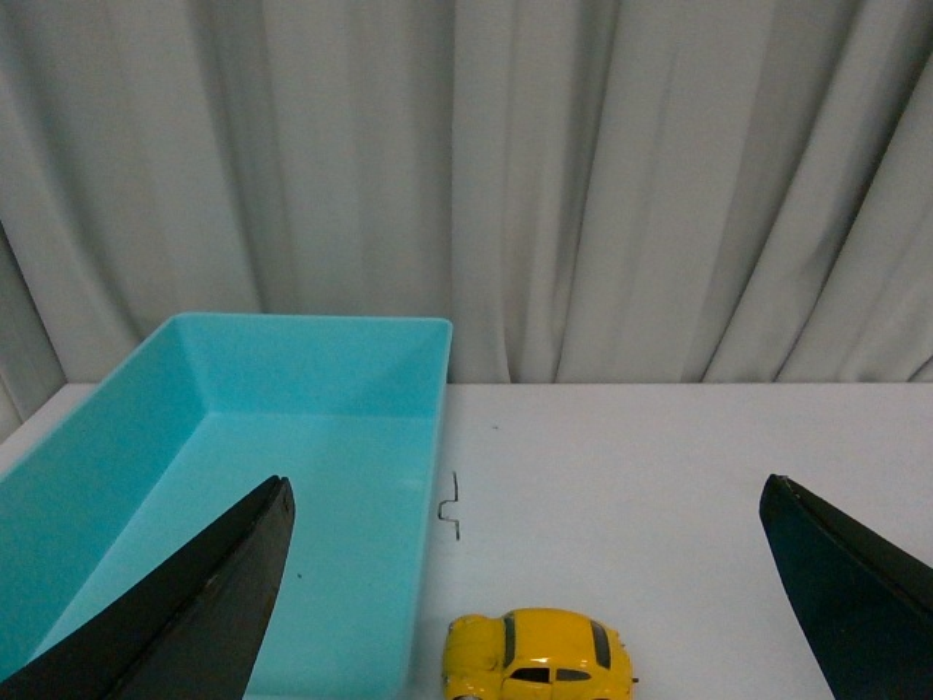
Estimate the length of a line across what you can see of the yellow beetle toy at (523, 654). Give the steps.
Real size ~ 10.2 cm
Edges: (443, 654), (627, 654)
Size in pixels = 627 - 443 = 184 px
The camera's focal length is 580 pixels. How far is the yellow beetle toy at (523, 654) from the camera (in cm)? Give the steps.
Distance from the camera = focal length * real size / size in pixels = 580 * 10.2 / 184 = 32.2 cm
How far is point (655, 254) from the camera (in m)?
0.507
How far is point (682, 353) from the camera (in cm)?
58.4
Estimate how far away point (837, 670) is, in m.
0.084
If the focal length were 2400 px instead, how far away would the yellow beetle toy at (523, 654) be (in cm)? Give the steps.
Distance from the camera = focal length * real size / size in pixels = 2400 * 10.2 / 184 = 133.0 cm
